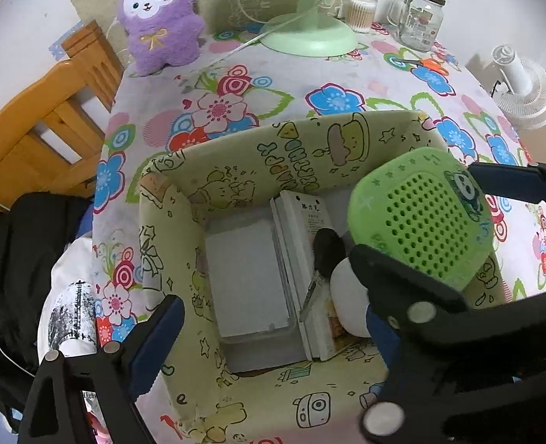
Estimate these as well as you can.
Which is closer to where the photo was taken from, the flat white rectangular case located at <248, 279> or the spot at <169, 93>? flat white rectangular case located at <248, 279>
What's the front-to-back distance from the spot at <449, 239> to the spot at <309, 198>, relative to the camera in millimeters? A rough figure will do. Digits only. 93
Of the two, the spot at <255, 348> and the perforated grille located at <424, 224>, which one is farther back? spot at <255, 348>
please estimate depth for the spot at <350, 362>
Use millimeters. A rough figure will do. Digits only. 121
Based on this photo, what's the distance between the perforated grille located at <424, 224> and the flat white rectangular case located at <248, 279> in millimeters? A rough figure will do. Digits only. 116
